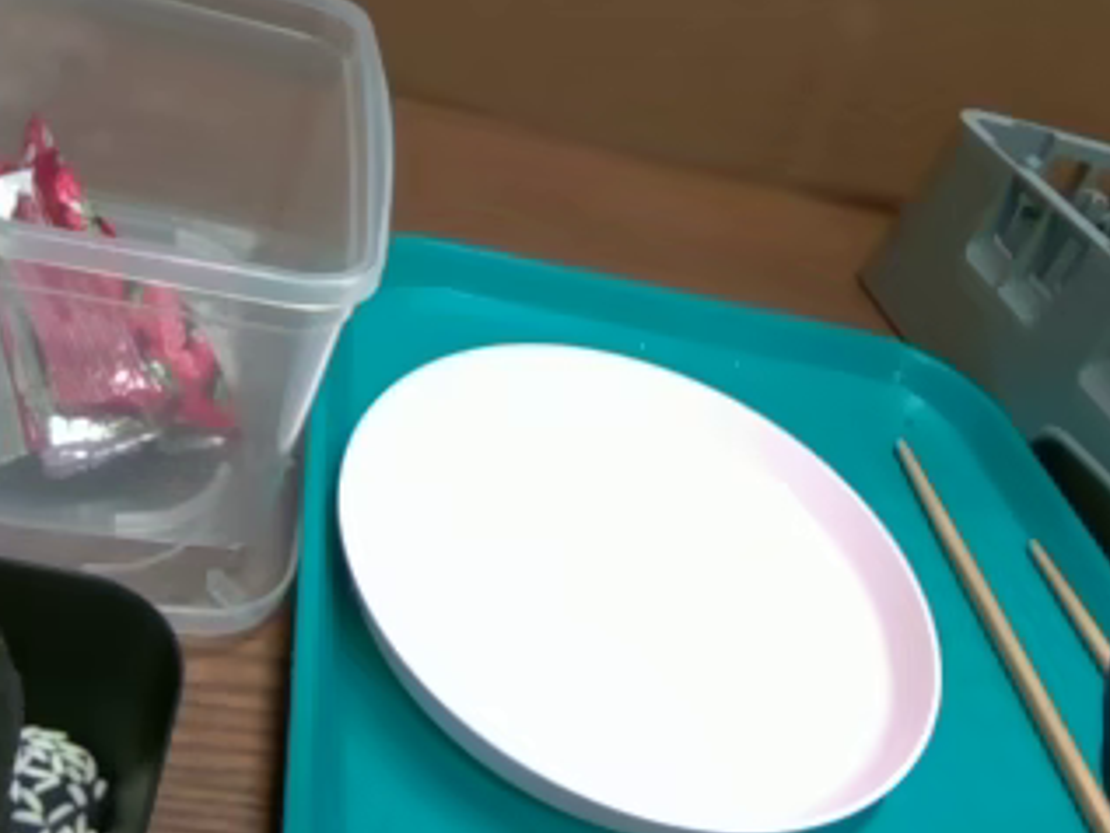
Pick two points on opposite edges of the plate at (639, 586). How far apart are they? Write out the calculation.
Real size ≈ 18.0 cm
Opposite edges: (348, 454), (927, 744)
Size in the image = √((927 − 348)² + (744 − 454)²) = 648 px
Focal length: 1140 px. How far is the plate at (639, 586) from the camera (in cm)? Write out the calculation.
Depth = focal length × real size / size in the image = 1140 × 18.0 / 648 = 31.7 cm
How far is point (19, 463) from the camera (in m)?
0.289
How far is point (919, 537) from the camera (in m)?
0.425
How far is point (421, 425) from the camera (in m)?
0.357
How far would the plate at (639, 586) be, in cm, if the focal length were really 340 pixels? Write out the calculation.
Depth = focal length × real size / size in the image = 340 × 18.0 / 648 = 9.4 cm
